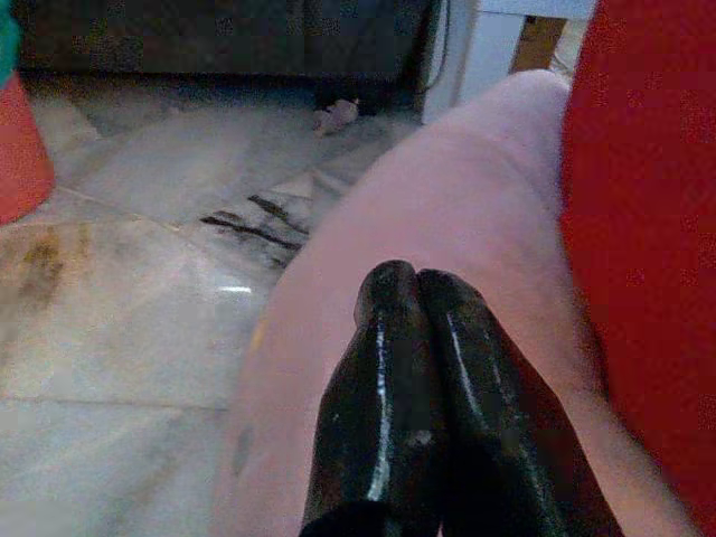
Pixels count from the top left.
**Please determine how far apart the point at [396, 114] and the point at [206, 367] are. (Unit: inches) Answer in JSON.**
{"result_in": 24.7}

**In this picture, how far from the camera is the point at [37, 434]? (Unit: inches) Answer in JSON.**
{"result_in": 18.0}

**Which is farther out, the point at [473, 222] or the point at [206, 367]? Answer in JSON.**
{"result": "point at [206, 367]"}

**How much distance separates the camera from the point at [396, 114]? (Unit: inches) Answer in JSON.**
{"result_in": 35.8}

